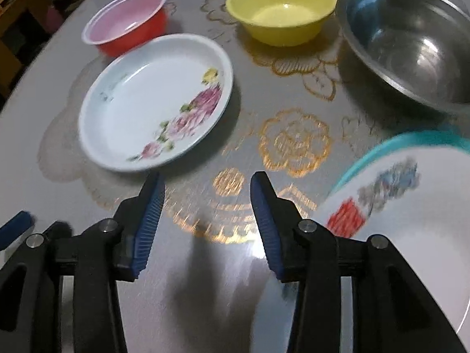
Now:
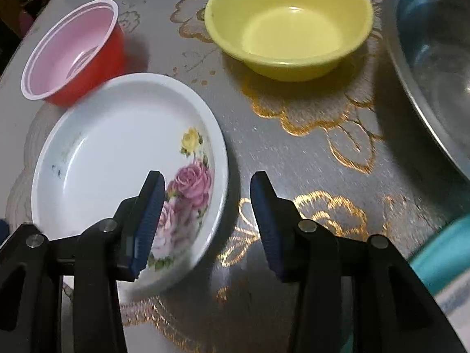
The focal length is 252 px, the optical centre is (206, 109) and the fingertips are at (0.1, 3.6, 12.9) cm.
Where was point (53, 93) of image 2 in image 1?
[110, 40]
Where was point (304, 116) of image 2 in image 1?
[287, 67]
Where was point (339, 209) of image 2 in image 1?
[308, 121]
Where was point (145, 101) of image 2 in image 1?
[180, 53]
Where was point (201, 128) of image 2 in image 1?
[219, 66]
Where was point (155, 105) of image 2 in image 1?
[187, 55]
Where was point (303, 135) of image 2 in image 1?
[285, 77]
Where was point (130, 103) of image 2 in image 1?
[168, 54]
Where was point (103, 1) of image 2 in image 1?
out of view
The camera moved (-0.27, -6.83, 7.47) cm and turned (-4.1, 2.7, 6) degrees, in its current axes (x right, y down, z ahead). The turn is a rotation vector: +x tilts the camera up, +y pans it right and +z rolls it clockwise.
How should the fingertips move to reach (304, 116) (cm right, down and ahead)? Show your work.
In image 1: (287, 67)
Lens distortion: small
Without the rotation = (287, 67) rotated by (4.1, -2.7, -6) degrees = (270, 41)
Shift in y = 41 − 116 = -75 px
Pixels from centre = 41 − 109 = -68 px
Depth = (focal length × move down − pixels from centre × move ahead) ÷ shift = (252 × (-6.83) − (-68) × 7.47) ÷ (-75) = (-1721.16 − (-507.96)) ÷ (-75) = -1213.2 ÷ (-75) = 16.2 cm
Right of the camera ≈ 6.6 cm
Down from the camera ≈ 0.5 cm
Offset = (right, down, depth) − fingertips = (6.6, 0.5, 16.2) − (0.1, 3.6, 12.9) = (6.5, -3.1, 3.3) cm
Between the fingers? no
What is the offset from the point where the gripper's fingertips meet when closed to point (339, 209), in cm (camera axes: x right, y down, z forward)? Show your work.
In image 1: (308, 121)
Lens distortion: too large to triangulate
Depth by eye ≈ 11.9 cm
Right of the camera ≈ 7.4 cm
Down from the camera ≈ 5.6 cm
Offset = (right, down, depth) − fingertips = (7.4, 5.6, 11.9) − (0.1, 3.6, 12.9) = (7.3, 2.0, -1.0) cm
Between the fingers? no
